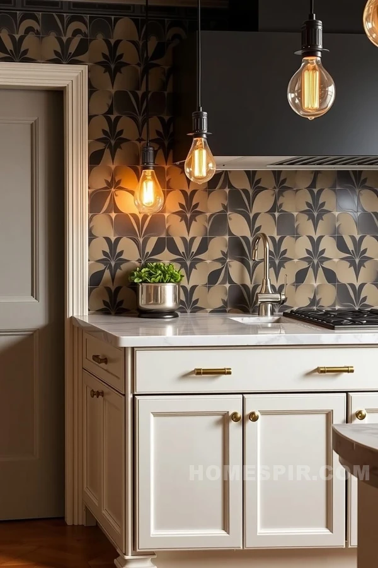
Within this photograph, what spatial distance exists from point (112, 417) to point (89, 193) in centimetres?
106

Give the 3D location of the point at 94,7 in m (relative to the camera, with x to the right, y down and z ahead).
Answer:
(-0.41, -1.20, 3.14)

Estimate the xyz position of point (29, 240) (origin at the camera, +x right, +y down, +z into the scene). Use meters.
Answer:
(-0.71, -0.19, 3.21)

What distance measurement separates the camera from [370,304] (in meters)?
3.31

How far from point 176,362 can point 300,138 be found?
3.37ft

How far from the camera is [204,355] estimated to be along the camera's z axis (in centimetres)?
242

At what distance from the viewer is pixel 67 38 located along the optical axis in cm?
313

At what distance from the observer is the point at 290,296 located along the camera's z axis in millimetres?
3268

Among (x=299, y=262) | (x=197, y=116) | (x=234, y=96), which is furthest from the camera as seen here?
(x=299, y=262)

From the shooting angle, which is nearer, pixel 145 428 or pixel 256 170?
pixel 145 428

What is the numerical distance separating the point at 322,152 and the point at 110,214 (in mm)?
962

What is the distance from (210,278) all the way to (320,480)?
110cm

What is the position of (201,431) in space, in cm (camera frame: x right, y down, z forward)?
(4, 49, 243)

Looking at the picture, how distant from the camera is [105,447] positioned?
269 centimetres

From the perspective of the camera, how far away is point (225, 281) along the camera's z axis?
3242 millimetres

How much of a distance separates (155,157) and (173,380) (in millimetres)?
1190

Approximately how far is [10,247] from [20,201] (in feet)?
0.68

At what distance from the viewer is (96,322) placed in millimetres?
2834

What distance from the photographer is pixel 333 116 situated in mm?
2820

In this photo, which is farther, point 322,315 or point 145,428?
point 322,315

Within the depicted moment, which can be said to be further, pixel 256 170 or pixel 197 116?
pixel 256 170

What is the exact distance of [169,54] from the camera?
126 inches

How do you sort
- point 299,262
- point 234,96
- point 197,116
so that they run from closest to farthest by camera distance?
point 197,116
point 234,96
point 299,262
